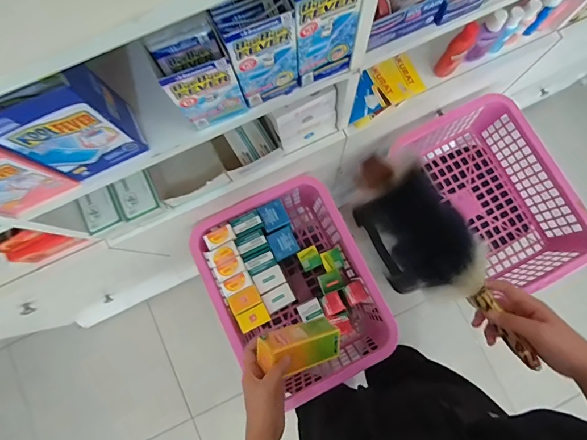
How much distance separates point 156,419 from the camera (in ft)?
4.23

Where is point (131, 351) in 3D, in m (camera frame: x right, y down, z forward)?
(-0.561, 0.457, 1.326)

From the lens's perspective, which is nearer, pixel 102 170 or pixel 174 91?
pixel 174 91

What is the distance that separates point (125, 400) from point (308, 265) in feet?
3.15

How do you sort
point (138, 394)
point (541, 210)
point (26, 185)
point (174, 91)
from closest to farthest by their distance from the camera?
point (174, 91)
point (26, 185)
point (541, 210)
point (138, 394)

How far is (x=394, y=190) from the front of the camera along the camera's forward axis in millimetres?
418

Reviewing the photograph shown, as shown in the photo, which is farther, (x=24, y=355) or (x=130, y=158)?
(x=24, y=355)

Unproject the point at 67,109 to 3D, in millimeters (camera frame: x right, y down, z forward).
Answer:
(-217, -107, 363)

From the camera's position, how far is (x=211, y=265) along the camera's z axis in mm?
773

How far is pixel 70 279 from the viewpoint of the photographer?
43.55 inches

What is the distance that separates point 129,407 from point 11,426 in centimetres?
39.7

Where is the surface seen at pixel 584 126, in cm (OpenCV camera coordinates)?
(122.5, -39.2, 148.8)

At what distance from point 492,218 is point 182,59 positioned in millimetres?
795

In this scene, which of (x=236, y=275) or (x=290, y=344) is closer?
(x=290, y=344)

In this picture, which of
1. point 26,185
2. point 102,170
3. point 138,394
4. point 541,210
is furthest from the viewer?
point 138,394

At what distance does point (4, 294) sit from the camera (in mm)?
956

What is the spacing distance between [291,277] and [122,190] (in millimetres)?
448

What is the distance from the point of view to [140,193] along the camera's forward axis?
63.3cm

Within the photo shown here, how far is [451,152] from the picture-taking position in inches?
35.90

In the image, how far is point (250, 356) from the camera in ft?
1.75

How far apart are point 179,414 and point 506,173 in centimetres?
124.5

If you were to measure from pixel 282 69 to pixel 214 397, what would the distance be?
1.25 m

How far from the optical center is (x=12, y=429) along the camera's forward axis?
131.8cm
